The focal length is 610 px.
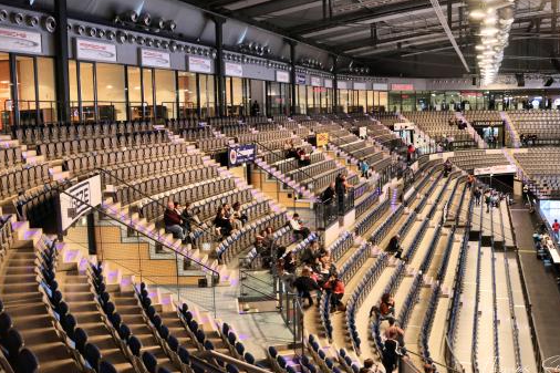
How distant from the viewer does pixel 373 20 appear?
26.4 m

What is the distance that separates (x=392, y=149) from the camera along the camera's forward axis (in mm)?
32516

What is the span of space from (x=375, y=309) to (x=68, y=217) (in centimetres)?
561

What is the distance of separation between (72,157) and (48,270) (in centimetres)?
560

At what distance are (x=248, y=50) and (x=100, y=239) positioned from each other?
17110mm

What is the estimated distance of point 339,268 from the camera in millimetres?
13298

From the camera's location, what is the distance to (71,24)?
1571cm

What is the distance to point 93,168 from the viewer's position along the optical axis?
40.0 feet

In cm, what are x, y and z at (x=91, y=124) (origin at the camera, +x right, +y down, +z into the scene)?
(-464, -152, 1494)

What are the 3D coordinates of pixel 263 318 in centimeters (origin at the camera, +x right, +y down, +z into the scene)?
(-24, 196, 913)

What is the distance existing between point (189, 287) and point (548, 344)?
925 cm

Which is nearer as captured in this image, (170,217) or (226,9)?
(170,217)

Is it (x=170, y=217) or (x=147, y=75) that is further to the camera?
(x=147, y=75)

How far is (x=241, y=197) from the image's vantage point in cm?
1520

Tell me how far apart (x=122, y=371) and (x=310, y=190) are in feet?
42.1

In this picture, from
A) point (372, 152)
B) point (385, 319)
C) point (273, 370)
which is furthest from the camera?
point (372, 152)

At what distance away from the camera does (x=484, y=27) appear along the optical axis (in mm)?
15032

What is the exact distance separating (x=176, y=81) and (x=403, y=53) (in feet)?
78.6

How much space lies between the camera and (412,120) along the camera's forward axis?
42597 millimetres

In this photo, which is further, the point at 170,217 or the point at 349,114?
the point at 349,114

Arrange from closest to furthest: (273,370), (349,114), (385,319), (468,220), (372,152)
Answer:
(273,370)
(385,319)
(468,220)
(372,152)
(349,114)

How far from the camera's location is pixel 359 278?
530 inches

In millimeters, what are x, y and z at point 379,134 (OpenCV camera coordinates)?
(5713, -3005, 35373)
